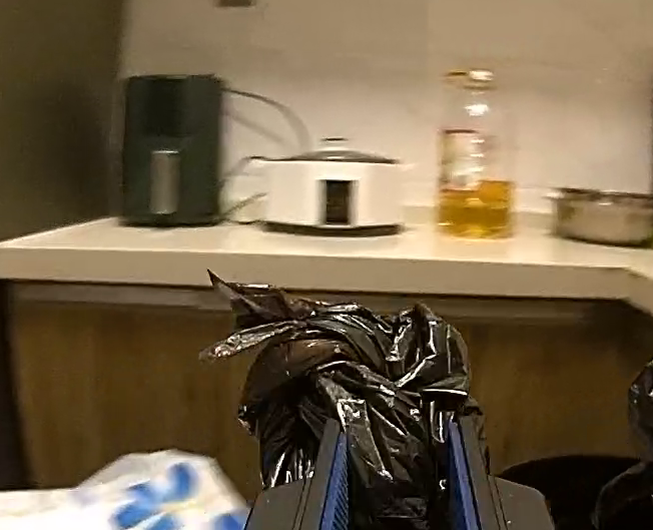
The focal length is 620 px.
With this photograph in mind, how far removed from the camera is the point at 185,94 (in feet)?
3.844

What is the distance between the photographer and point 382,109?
4.494 feet

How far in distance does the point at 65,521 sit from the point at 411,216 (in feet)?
3.513

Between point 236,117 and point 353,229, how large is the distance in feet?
1.536

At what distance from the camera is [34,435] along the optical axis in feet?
3.047

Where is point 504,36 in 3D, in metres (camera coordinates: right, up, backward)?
(0.410, 0.548, -1.339)

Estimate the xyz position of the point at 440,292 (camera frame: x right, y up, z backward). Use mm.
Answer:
(160, -38, -850)

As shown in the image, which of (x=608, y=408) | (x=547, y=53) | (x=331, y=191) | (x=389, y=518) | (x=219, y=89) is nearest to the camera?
(x=389, y=518)

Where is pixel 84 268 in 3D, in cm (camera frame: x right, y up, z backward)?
(-36.3, -0.2, -86.5)

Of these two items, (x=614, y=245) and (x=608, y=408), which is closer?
(x=608, y=408)

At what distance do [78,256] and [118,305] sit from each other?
0.095 meters

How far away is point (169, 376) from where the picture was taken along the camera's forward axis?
89.8 centimetres

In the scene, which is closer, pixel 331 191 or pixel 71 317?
pixel 71 317

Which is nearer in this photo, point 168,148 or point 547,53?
point 168,148

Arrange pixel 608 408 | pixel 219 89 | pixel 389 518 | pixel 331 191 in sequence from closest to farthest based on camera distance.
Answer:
pixel 389 518
pixel 608 408
pixel 331 191
pixel 219 89

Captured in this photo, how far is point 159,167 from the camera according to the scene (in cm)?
111.7

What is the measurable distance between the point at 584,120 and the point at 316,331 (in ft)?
4.590

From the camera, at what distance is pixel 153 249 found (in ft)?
2.846

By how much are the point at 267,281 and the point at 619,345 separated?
54.2cm

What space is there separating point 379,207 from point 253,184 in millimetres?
349

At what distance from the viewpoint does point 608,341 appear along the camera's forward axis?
34.00 inches

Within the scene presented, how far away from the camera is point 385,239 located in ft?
3.429

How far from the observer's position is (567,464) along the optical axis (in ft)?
1.346
